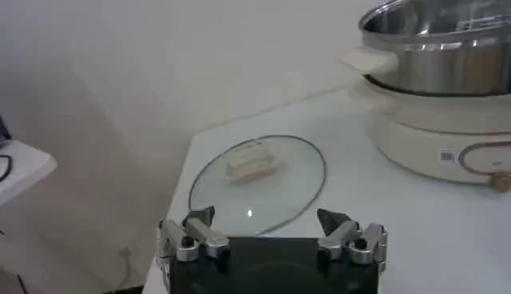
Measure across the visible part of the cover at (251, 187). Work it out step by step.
Physical size: about 28.1 cm
Opposite edges: (189, 210), (324, 162)
Size in pixels = sqrt((324 - 189)^2 + (210 - 162)^2) = 143 px
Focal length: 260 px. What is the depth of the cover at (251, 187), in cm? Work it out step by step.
Distance = focal length * physical size / size in pixels = 260 * 28.1 / 143 = 51.1 cm
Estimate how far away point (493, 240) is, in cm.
30.7
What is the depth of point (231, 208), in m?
0.487
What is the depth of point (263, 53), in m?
0.678
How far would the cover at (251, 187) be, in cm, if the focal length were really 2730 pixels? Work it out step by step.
Distance = focal length * physical size / size in pixels = 2730 * 28.1 / 143 = 536.5 cm
